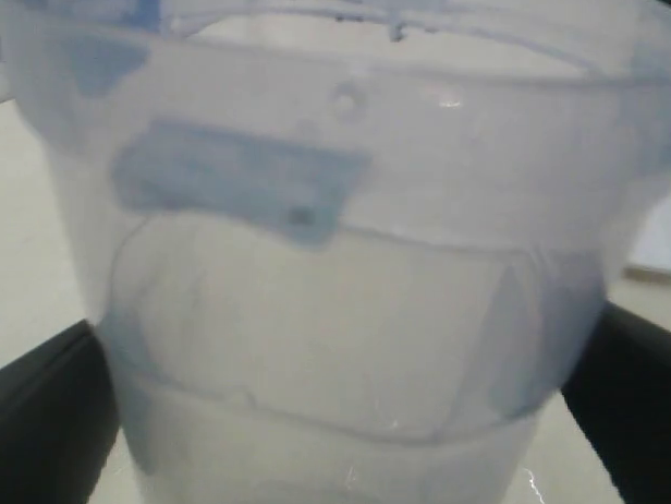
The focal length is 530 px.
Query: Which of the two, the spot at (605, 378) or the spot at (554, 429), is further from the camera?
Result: The spot at (554, 429) is deeper.
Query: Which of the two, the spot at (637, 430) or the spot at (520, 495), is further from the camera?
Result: The spot at (520, 495) is deeper.
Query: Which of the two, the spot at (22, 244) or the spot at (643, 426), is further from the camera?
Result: The spot at (22, 244) is deeper.
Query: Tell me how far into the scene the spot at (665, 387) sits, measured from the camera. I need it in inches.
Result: Its depth is about 3.2 in.
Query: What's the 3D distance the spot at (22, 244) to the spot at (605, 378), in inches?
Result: ~11.6 in
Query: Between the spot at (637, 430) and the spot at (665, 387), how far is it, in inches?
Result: That's roughly 0.4 in.
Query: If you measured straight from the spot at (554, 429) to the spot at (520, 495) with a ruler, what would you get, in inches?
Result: approx 1.3 in
